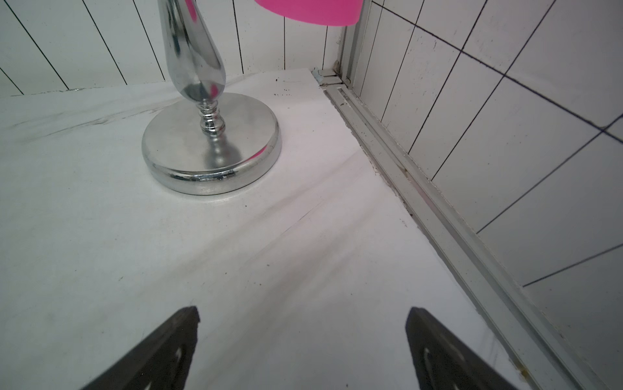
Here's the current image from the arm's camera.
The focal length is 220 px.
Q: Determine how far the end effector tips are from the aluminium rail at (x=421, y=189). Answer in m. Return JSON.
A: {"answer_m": 0.203}
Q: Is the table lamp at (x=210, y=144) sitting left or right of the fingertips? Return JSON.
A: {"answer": "left"}
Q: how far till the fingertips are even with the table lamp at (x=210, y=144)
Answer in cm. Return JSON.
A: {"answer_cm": 16.4}
